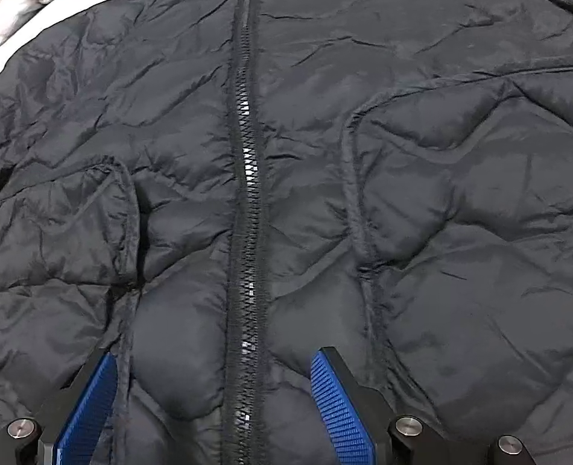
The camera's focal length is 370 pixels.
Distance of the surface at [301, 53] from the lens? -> 20.7 cm
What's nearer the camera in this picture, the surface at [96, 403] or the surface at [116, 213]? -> The surface at [96, 403]
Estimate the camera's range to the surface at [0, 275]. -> 19.9 cm
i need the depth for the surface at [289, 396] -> 13.6 cm
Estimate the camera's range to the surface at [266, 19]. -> 22.5 cm
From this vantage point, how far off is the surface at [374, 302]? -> 14.2 cm
